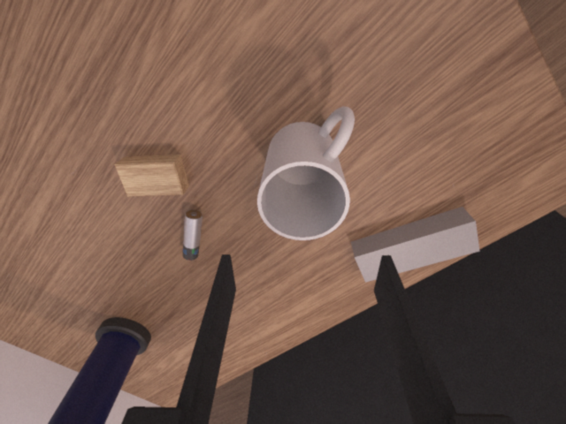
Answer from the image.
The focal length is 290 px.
Only counting the approach direction, the battery is forward of the fingertip plane by 18.3 cm.
The side of the gripper that the block at 418,243 is on is the right.
If you compare the block at 152,175 and the mug, the one nearest the gripper jaws is the mug.
Looking down the gripper's axis, the fingertips are behind the block at 418,243 by 16.9 cm.
With respect to the fingers, the battery is located on the left.
For the fingertips to be even with the spot at 290,49, the arm must advance 20.4 cm.
Measured at the fingertips, my distance to the spot at 105,18 is 28.8 cm.
The forward offset of the spot at 218,49 from the gripper's fingertips along the tool axis is 20.5 cm.
